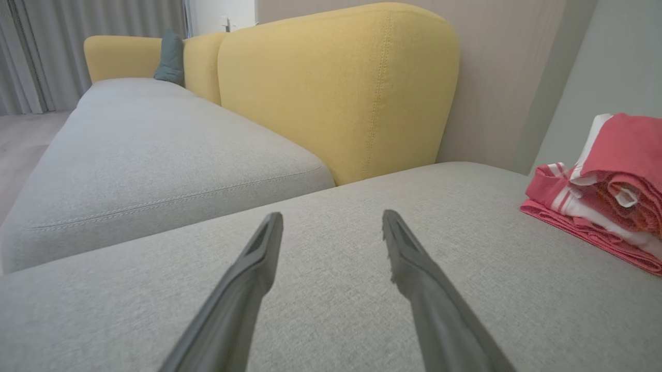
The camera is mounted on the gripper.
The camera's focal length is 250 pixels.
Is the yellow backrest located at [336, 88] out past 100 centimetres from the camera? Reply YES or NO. NO
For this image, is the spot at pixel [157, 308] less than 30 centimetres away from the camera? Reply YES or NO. YES
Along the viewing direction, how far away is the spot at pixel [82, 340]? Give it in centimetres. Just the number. 14.5
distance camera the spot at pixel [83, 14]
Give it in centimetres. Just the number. 224.8
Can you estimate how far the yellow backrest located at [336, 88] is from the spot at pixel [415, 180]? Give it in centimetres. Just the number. 29.7
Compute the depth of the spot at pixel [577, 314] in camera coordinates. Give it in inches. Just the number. 7.3
